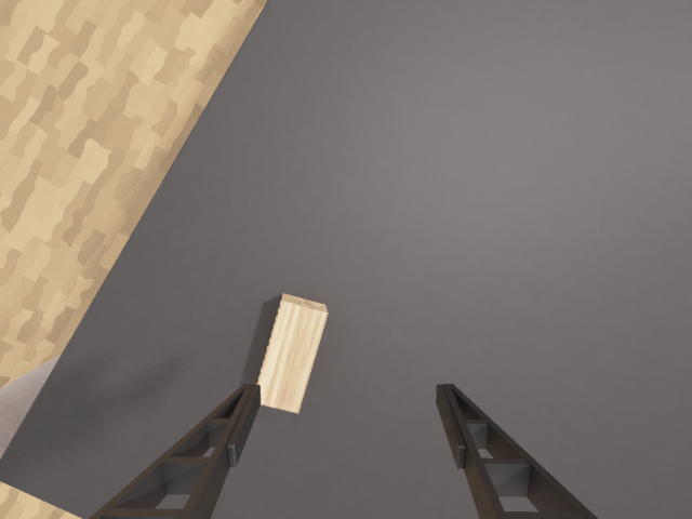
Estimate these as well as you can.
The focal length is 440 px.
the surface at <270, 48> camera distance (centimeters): 45
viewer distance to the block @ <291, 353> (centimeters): 43
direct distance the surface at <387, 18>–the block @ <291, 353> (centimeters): 36
